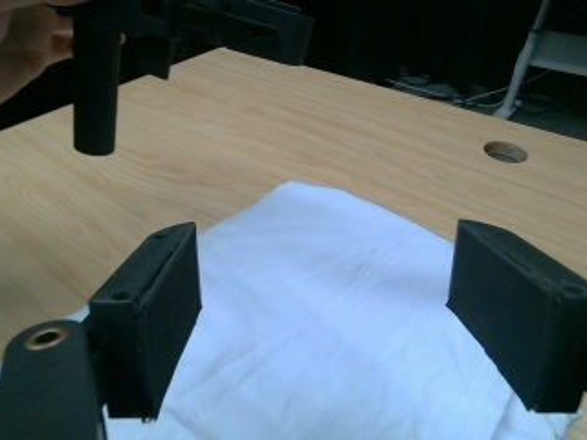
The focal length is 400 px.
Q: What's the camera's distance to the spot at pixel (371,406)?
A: Approximately 9.7in
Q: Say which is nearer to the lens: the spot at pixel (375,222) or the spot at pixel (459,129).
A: The spot at pixel (375,222)
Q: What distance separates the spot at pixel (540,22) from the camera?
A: Approximately 65.4in
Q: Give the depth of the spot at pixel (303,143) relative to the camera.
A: Approximately 19.4in
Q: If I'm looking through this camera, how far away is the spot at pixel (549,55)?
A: Approximately 67.7in
